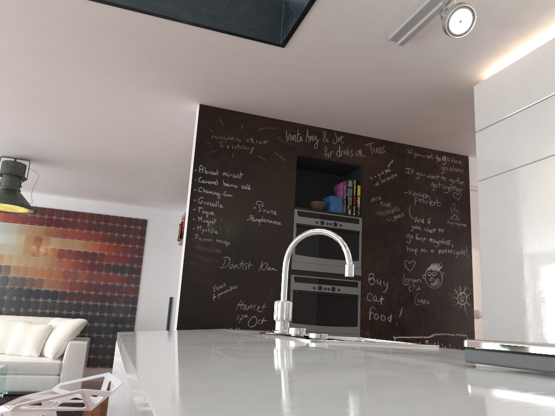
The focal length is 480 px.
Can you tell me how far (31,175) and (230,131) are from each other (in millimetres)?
3447

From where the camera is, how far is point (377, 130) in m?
3.91

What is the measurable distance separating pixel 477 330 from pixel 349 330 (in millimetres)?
1282

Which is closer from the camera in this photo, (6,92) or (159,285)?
(6,92)

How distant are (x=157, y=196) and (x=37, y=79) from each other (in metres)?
3.25

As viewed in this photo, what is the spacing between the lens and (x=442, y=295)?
13.1 ft

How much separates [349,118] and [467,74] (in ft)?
3.21

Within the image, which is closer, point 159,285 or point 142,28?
point 142,28

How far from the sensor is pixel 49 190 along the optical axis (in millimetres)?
6594

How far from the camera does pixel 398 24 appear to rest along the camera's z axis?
8.27 ft

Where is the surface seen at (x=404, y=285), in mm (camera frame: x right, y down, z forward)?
(1026, 628, 3880)

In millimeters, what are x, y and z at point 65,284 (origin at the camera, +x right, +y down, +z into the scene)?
(-2948, 1061, 6694)

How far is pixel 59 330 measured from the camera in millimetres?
5497

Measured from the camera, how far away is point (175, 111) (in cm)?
378

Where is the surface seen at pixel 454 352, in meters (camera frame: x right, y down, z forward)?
(0.45, 0.37, 1.21)

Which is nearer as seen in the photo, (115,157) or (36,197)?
(115,157)

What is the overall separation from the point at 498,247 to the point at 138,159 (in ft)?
12.0

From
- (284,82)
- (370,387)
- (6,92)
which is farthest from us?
(6,92)

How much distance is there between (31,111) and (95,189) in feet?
8.30

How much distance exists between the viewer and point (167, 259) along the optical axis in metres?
7.23

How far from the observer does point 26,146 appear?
189 inches

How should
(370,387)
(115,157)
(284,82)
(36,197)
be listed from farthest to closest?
(36,197) > (115,157) > (284,82) > (370,387)

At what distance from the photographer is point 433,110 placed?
349 cm
